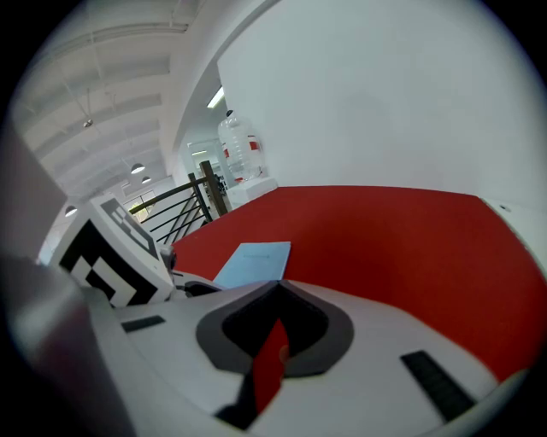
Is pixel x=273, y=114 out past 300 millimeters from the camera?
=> Yep.
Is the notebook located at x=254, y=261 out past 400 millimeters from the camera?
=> Nope.
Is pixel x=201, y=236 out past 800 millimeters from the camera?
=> Nope.
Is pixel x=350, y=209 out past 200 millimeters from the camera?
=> Yep.
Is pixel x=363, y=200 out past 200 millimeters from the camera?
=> Yep.
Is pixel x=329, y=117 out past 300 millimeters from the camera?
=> Yep.
